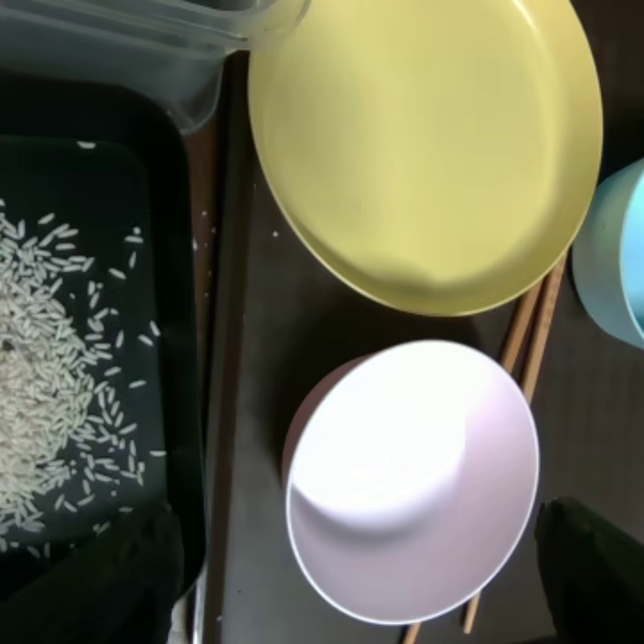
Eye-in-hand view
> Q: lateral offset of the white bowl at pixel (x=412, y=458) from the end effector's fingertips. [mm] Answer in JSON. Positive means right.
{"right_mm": 28}
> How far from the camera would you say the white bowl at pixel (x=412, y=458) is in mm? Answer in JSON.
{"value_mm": 286}
